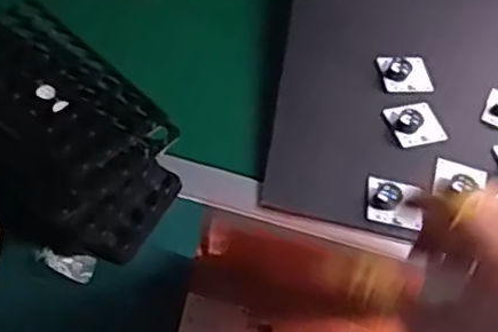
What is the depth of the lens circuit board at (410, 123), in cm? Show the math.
Edges: (381, 112), (446, 139)
Actual size ≈ 7.0 cm
Size in pixels = √((446 − 381)² + (139 − 112)²) = 70 px
Focal length ≈ 710 px
Distance = focal length × actual size ÷ size in pixels = 710 × 7.0 ÷ 70 = 71.0 cm
